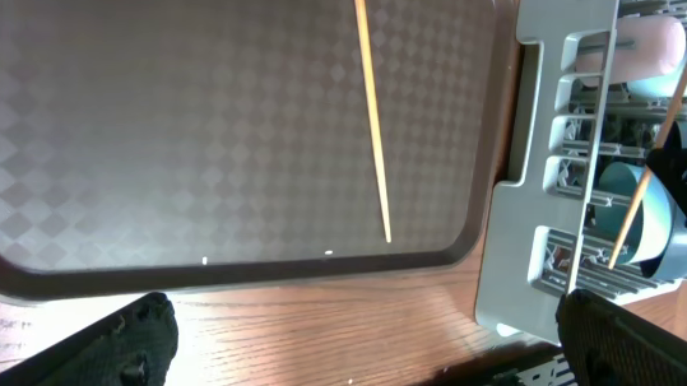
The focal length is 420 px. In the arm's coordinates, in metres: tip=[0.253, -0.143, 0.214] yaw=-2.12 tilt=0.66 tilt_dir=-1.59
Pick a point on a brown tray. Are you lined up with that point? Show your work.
Brown tray: at (163, 167)
Going straight down, the gripper lands at: (176, 176)
Offset right in the image ~ -0.008 m
Offset up in the image ~ 0.007 m
Image right, in the arm's axes = (cos(yaw), sin(yaw)) = (cos(-2.12), sin(-2.12)) = (-0.522, -0.853)
Image up, in the arm's axes = (-sin(yaw), cos(yaw)) = (0.853, -0.522)
Move = offset right * image right + offset up * image up = -0.008 * (-0.522, -0.853) + 0.007 * (0.853, -0.522) = (0.010, 0.003) m
Target = tip + move = (0.253, -0.143) + (0.010, 0.003) = (0.263, -0.140) m
Length of the move = sqrt(0.010**2 + 0.003**2) = 0.010 m
Lined up (within 0.02 m)? 0.010 < 0.02, so yes
